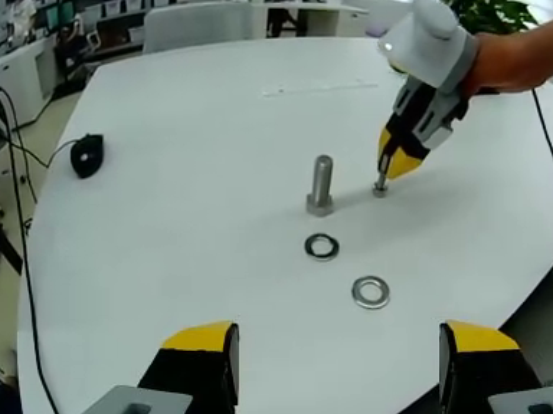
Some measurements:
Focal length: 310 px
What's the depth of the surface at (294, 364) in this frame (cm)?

Maybe 22.0 cm.

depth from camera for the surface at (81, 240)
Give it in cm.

The camera is 31.1 cm from the surface at (81, 240).

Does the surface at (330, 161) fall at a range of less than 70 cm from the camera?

yes

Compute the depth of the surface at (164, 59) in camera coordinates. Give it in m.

The depth is 0.888 m.

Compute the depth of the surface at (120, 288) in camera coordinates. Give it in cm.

Depth: 26.9 cm.

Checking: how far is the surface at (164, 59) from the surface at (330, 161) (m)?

The distance is about 0.849 m.

